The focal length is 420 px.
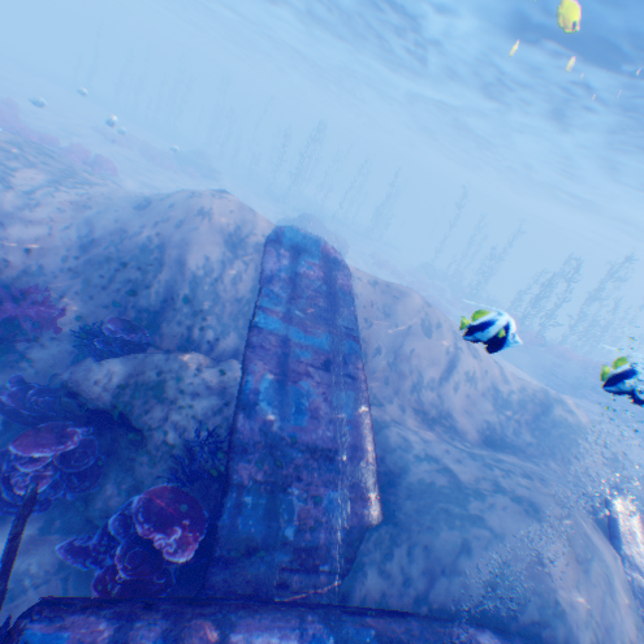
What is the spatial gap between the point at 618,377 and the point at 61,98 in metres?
47.2

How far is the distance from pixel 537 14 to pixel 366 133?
68289 millimetres

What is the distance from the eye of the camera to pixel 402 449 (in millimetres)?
7522

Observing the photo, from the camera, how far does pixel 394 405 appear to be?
29.3 ft

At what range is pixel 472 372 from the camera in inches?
407

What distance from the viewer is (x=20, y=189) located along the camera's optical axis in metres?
10.3

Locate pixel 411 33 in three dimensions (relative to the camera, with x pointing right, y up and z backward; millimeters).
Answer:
(4714, 14944, -21991)

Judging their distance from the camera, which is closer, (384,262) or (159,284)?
(159,284)

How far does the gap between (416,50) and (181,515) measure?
26.8 meters

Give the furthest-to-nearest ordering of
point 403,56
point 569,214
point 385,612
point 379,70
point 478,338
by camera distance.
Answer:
point 569,214 → point 379,70 → point 403,56 → point 385,612 → point 478,338

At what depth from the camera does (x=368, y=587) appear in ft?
18.8

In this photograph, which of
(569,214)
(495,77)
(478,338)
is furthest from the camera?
(569,214)

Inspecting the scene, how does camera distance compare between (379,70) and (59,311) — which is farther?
(379,70)

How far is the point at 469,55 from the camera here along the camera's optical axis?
20939mm

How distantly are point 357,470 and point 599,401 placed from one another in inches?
677

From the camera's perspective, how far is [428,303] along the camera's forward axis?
10949 mm

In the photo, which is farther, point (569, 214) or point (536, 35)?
point (569, 214)

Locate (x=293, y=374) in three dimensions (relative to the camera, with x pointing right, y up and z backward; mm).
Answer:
(-448, -853, -6724)

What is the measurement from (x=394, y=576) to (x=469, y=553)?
1149 mm

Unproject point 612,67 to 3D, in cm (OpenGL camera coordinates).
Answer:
(1080, 944, -1533)

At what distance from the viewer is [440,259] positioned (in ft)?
209

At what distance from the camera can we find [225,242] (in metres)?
9.82

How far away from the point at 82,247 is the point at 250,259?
11.8 ft
